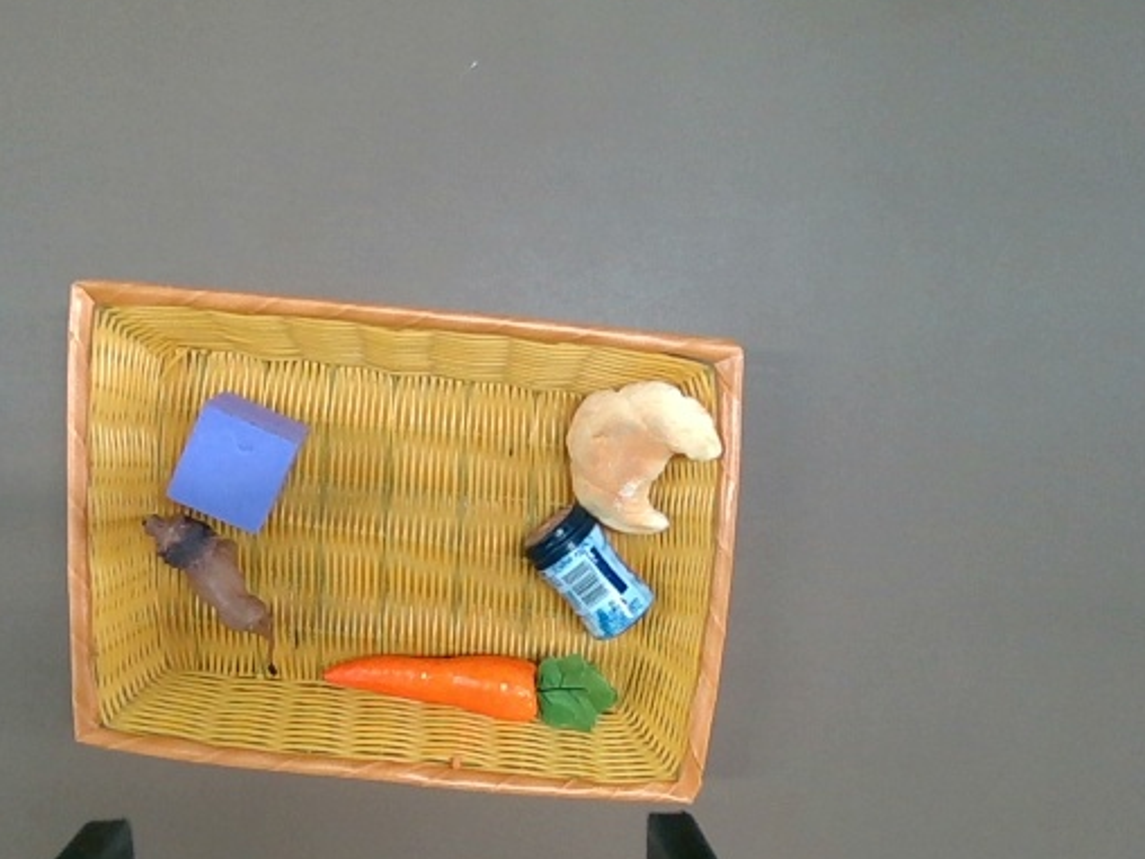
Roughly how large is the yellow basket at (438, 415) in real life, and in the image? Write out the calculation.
Actual size ≈ 39.2 cm
Edges: (70, 515), (728, 575)
Apparent size = √((728 − 70)² + (575 − 515)²) = 661 px
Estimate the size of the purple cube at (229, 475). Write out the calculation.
Actual size ≈ 7.2 cm
Edges: (212, 515), (261, 406)
Apparent size = √((261 − 212)² + (515 − 406)²) = 120 px
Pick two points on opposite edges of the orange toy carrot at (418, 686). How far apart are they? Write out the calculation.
Actual size ≈ 13.8 cm
Edges: (332, 685), (537, 689)
Apparent size = √((537 − 332)² + (689 − 685)²) = 205 px
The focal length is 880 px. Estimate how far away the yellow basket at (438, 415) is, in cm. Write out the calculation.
Depth = focal length × actual size / apparent size = 880 × 39.2 / 661 = 52.2 cm
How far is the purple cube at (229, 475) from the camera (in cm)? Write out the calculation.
Depth = focal length × actual size / apparent size = 880 × 7.2 / 120 = 52.8 cm
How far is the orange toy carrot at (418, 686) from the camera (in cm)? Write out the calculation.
Depth = focal length × actual size / apparent size = 880 × 13.8 / 205 = 59.2 cm
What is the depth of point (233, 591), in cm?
53.8
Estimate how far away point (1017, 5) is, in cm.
53.4
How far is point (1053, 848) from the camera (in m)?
0.61
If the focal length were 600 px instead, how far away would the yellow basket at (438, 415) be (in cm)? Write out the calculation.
Depth = focal length × actual size / apparent size = 600 × 39.2 / 661 = 35.6 cm
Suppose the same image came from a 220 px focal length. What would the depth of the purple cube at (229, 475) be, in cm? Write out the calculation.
Depth = focal length × actual size / apparent size = 220 × 7.2 / 120 = 13.2 cm
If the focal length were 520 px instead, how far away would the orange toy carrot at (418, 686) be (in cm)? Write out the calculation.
Depth = focal length × actual size / apparent size = 520 × 13.8 / 205 = 35.0 cm
